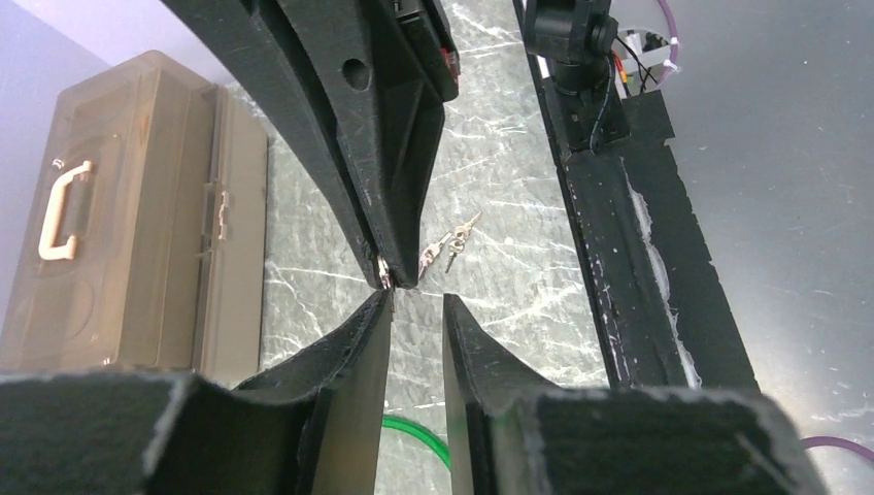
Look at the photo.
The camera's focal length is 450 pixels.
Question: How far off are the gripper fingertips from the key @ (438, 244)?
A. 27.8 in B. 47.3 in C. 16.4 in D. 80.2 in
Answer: C.

